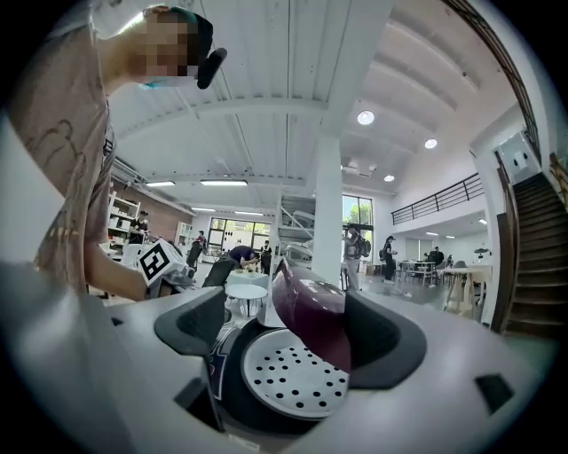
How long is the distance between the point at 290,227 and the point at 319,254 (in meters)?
0.48

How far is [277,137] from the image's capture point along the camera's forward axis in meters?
2.01

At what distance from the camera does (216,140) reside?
2.07 metres

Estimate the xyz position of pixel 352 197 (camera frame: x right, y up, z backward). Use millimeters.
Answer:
(3987, 1596, -7188)

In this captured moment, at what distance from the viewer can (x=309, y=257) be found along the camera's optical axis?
1908mm

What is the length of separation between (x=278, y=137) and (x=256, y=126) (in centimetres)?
41.1

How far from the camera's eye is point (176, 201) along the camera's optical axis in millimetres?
4983

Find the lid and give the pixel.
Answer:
[311,311]

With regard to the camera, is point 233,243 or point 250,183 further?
point 233,243

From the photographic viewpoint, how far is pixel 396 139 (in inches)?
168.74

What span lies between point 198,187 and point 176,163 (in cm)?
137.8

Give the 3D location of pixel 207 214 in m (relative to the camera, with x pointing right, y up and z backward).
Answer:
(-3.705, 0.518, -5.975)

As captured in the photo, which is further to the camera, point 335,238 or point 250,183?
point 250,183

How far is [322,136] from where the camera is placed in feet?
5.23

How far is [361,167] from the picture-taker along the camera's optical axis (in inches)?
225.52

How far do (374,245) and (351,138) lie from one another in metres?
5.44

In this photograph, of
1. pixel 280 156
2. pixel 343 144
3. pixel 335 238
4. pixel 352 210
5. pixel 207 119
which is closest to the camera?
pixel 335 238

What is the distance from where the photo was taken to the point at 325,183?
1.47m
